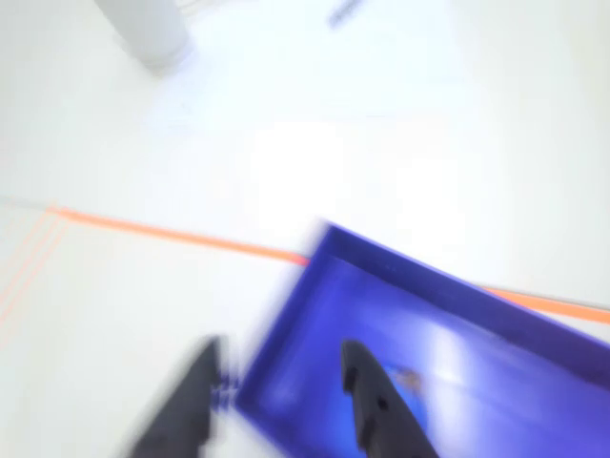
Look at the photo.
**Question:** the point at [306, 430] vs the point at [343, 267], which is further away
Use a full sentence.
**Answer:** Of the two, the point at [306, 430] and the point at [343, 267], the farther is the point at [343, 267].

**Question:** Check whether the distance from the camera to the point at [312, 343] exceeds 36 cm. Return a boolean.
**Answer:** false

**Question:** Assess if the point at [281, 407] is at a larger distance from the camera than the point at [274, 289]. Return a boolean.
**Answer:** false

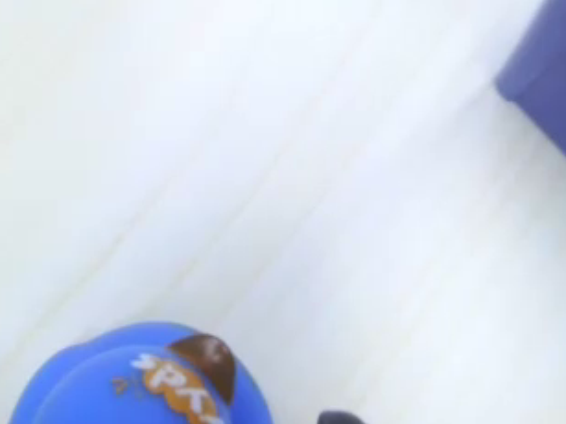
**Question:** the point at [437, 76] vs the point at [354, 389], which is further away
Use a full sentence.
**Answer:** Of the two, the point at [437, 76] and the point at [354, 389], the farther is the point at [437, 76].

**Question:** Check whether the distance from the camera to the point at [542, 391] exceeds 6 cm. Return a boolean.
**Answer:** true

